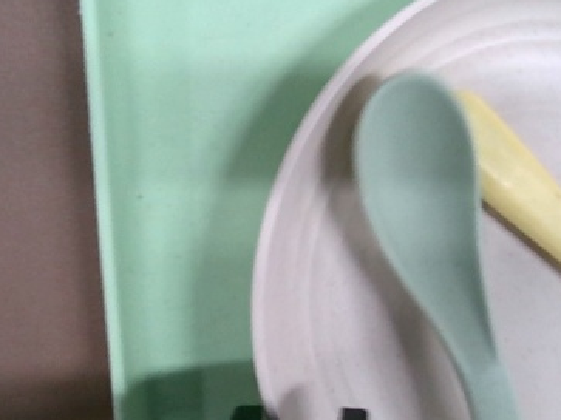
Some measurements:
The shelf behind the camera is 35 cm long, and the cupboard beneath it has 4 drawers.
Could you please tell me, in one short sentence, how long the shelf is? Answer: The shelf is 35 cm long.
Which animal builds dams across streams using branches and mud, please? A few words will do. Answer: The beaver
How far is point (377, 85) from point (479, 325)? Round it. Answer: roughly 3 inches
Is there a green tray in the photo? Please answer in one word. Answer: Yes
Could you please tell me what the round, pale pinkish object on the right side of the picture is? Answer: A plate
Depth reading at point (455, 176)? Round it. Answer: roughly 6 inches
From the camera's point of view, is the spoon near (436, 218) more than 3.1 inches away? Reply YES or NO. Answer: YES
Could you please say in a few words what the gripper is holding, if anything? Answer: It isn't holding anything
